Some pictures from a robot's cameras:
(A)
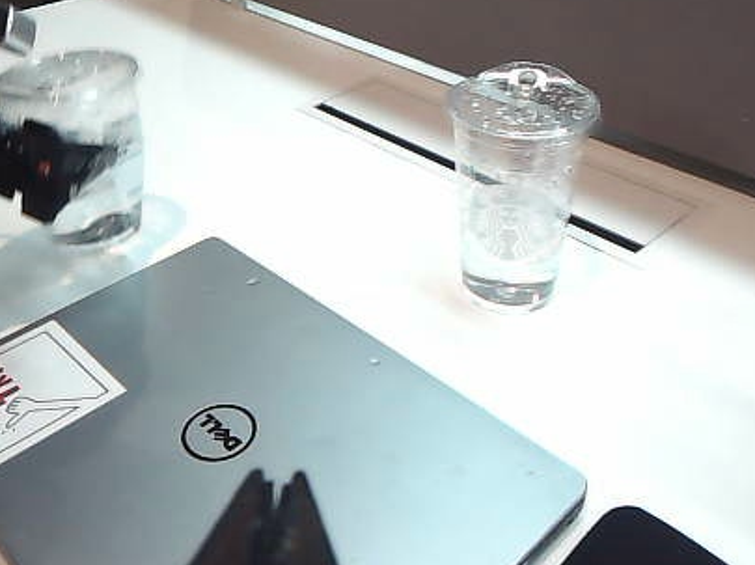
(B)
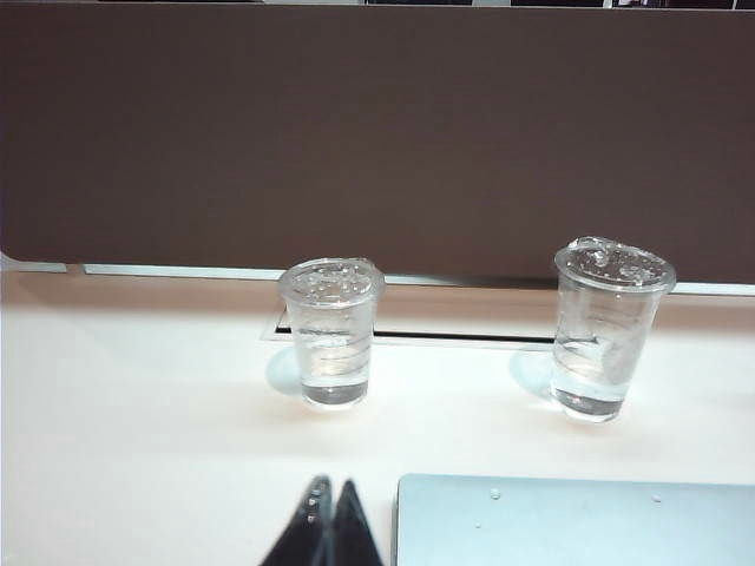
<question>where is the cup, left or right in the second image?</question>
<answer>Right</answer>
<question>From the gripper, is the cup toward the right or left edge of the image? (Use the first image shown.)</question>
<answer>Right</answer>
